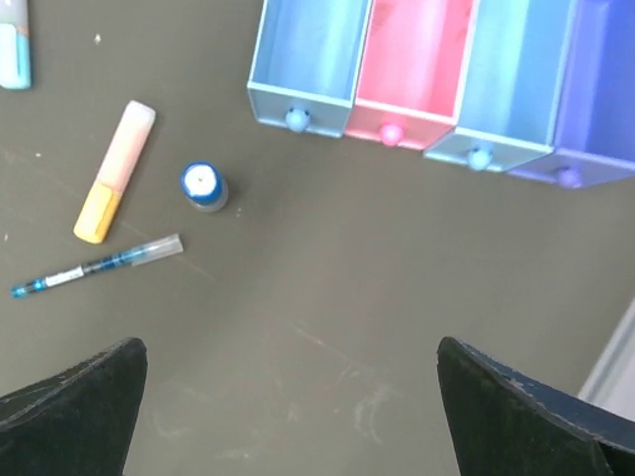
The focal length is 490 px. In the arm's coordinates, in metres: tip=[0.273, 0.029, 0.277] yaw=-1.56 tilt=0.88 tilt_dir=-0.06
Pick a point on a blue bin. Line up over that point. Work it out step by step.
Blue bin: pixel (312, 28)
Going straight down, the gripper lands at: (265, 309)
Gap right in the picture ≈ 0.037 m
Gap up in the picture ≈ 0.233 m
Picture right, in the arm's axes = (cos(yaw), sin(yaw)) = (cos(-1.56), sin(-1.56)) = (0.011, -1.000)
Picture up, in the arm's axes = (-sin(yaw), cos(yaw)) = (1.000, 0.011)
Move = gap right · picture right + gap up · picture up = 0.037 · (0.011, -1.000) + 0.233 · (1.000, 0.011) = (0.233, -0.034) m
Target = tip + move = (0.273, 0.029) + (0.233, -0.034) = (0.506, -0.005) m
Length of the move = √(0.233² + (-0.034)²) = 0.235 m
Lined up already (within 0.02 m)? 0.235 ≥ 0.02, so no
